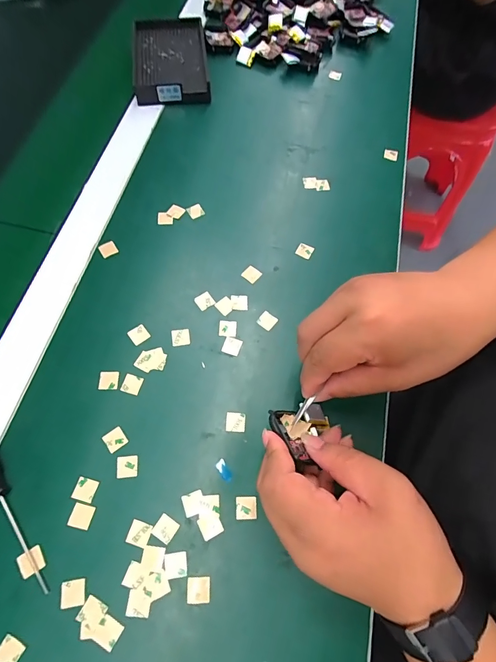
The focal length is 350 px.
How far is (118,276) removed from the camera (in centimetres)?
33.9

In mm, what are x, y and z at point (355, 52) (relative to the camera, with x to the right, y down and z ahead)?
(150, -389, 505)

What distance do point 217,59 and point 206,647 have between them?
0.618m

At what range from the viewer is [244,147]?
1.366 ft

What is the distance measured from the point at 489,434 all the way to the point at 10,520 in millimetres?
350

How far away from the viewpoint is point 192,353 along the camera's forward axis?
31.2cm

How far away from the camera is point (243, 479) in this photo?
272 millimetres

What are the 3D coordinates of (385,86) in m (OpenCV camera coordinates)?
(0.183, -0.326, 0.482)

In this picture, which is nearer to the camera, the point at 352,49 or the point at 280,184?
the point at 280,184

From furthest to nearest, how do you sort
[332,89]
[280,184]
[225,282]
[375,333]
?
1. [332,89]
2. [280,184]
3. [225,282]
4. [375,333]

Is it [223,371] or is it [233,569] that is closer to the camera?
[233,569]

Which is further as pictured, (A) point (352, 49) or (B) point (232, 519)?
(A) point (352, 49)

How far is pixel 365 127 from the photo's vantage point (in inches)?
17.50

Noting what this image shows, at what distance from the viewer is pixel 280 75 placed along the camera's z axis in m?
0.475

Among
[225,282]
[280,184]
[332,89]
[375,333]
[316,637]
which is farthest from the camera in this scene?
[332,89]

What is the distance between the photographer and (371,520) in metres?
0.196

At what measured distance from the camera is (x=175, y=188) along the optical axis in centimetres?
39.1

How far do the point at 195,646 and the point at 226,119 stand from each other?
20.12 inches

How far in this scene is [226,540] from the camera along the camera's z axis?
254mm

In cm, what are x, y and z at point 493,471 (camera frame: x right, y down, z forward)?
(16.9, 9.7, 24.2)

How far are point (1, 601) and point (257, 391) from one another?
0.746 ft

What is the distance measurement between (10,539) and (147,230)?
28.9 cm

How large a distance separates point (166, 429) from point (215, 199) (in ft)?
0.797
